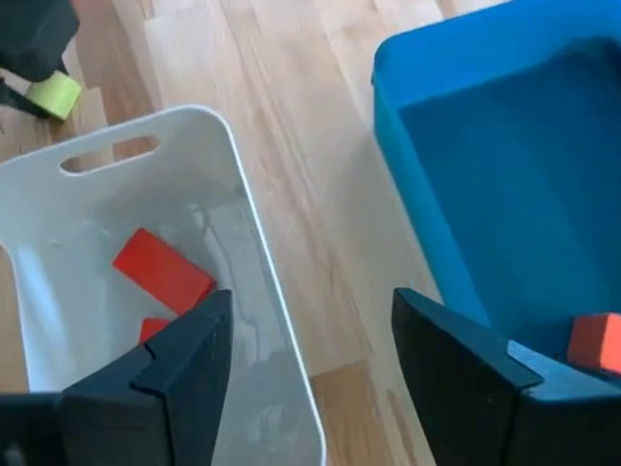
how far is the hand from the orange block seen at (619, 348) at the finger tips
Report lengths in cm. Roughly is fine. Leave out the unit.
21
